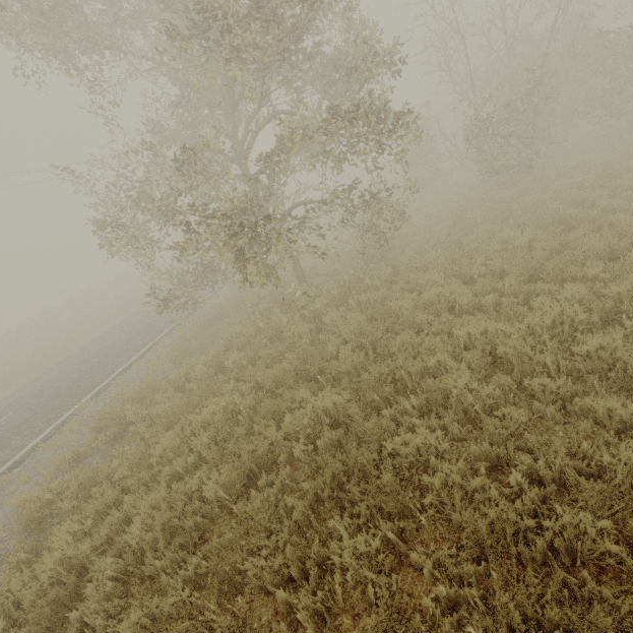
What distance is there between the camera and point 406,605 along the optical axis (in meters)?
3.16

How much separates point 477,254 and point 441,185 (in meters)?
13.0

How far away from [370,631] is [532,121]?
17134 millimetres

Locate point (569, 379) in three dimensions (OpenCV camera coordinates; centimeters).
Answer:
(355, 88, 453)

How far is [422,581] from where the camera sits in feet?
10.7

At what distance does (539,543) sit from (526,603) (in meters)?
0.53

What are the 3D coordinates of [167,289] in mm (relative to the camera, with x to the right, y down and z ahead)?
(-5442, -998, 11897)

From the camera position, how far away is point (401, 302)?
7380 mm

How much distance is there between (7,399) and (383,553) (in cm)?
1655

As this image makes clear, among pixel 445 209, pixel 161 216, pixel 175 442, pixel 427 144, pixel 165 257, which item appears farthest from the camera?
pixel 165 257

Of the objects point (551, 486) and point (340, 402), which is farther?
point (340, 402)

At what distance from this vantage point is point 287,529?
3665mm

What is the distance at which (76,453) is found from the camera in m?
7.50

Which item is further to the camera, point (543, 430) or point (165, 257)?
point (165, 257)

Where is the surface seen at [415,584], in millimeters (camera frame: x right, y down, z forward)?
(998, 2714, 3277)

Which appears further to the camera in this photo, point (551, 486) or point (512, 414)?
point (512, 414)

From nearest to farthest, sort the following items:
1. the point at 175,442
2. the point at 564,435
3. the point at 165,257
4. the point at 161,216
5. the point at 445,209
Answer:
1. the point at 564,435
2. the point at 175,442
3. the point at 161,216
4. the point at 445,209
5. the point at 165,257

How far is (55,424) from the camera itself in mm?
9454

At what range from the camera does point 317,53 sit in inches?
322

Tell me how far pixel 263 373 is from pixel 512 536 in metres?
5.63

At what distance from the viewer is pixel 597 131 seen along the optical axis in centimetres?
1625

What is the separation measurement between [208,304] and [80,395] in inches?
247

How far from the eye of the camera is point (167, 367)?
10066mm
